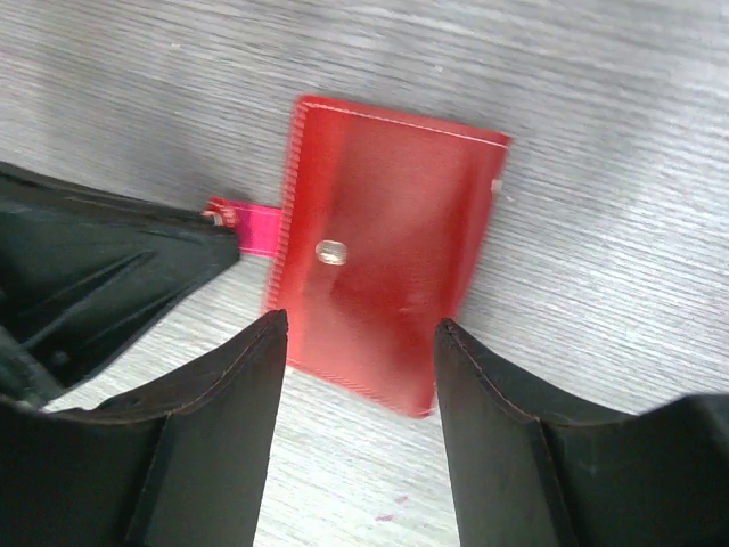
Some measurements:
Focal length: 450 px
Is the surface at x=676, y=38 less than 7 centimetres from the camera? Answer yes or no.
no
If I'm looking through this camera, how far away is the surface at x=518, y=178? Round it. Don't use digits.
sixteen centimetres
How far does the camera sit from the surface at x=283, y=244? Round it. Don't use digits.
eighteen centimetres
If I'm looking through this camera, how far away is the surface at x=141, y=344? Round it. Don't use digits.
twenty-three centimetres
